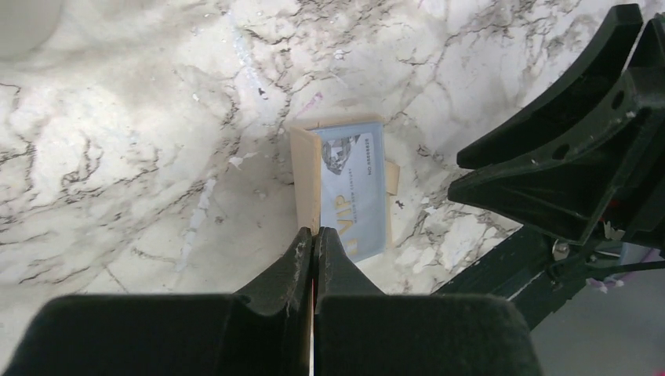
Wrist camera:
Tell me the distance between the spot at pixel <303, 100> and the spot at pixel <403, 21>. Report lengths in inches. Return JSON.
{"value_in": 4.0}
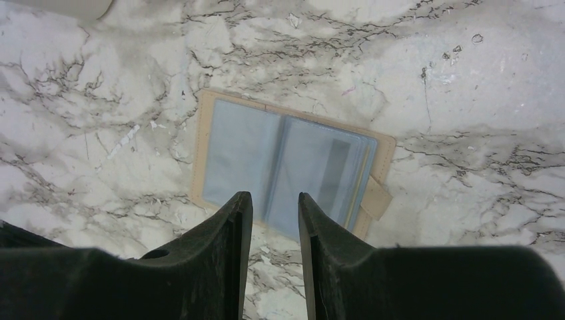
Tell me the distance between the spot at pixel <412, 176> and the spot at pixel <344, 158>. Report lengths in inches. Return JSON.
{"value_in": 2.0}
